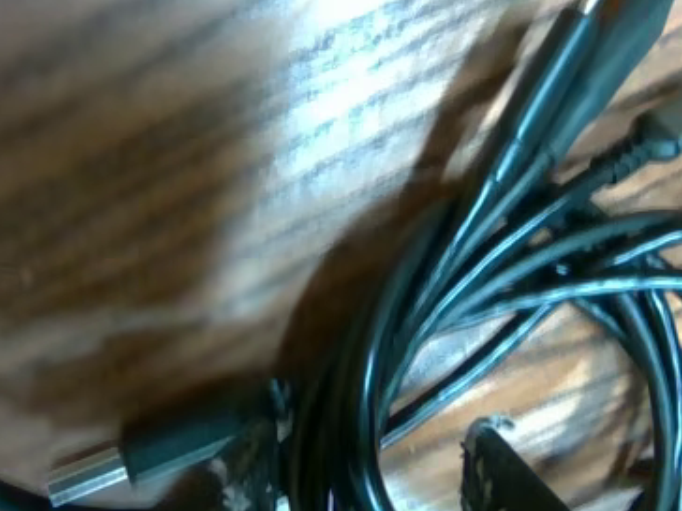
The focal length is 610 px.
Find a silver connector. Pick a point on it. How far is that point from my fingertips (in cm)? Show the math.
Where the fingertips would meet: pixel (373, 452), depth ≈ 9.5 cm
Silver connector: pixel (92, 470), depth ≈ 11.7 cm
Ahead = object depth − fingertip depth = 11.7 − 9.5 = 2.2 cm
Right of the fingertips ≈ -5.4 cm
Down from the fingertips ≈ 1.1 cm
Total distance = √(ahead² + right² + down²) = √(2.2² + (-5.4)² + 1.1²) = 5.9 cm
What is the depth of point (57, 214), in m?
0.103
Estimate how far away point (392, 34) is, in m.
0.111
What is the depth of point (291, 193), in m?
0.113
